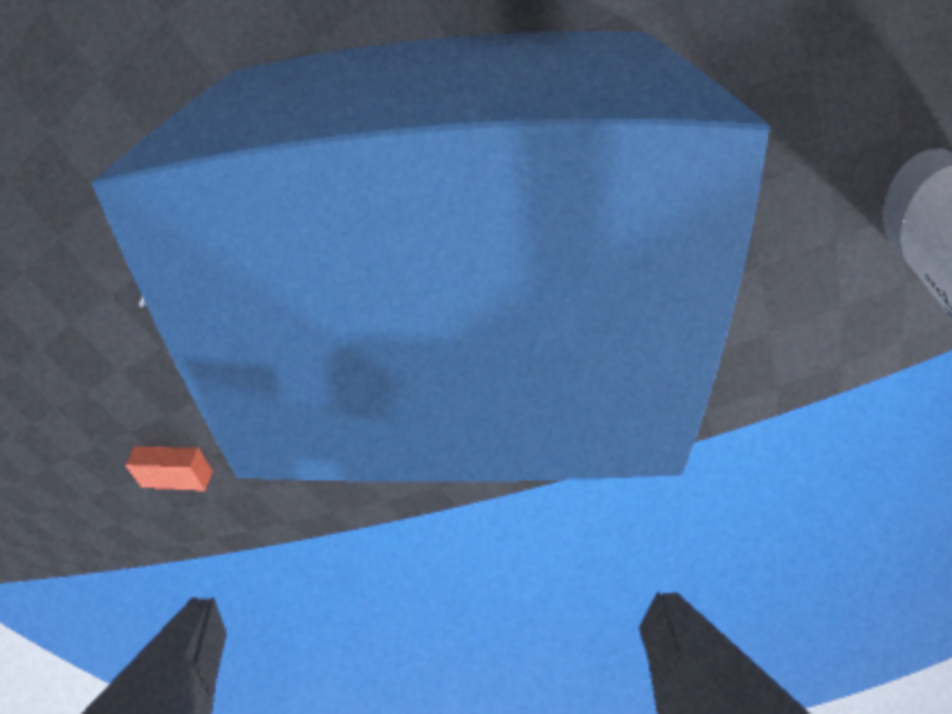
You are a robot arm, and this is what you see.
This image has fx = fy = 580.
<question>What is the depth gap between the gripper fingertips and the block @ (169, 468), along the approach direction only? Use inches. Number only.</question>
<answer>6.7</answer>
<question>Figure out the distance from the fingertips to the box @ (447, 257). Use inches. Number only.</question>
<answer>3.1</answer>
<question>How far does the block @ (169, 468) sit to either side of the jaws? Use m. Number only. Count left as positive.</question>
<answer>0.142</answer>
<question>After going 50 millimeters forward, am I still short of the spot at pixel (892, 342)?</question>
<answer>yes</answer>
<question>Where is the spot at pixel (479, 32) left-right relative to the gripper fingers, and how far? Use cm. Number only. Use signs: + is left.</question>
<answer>-1.6</answer>
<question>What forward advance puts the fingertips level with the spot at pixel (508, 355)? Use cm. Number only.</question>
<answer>4.0</answer>
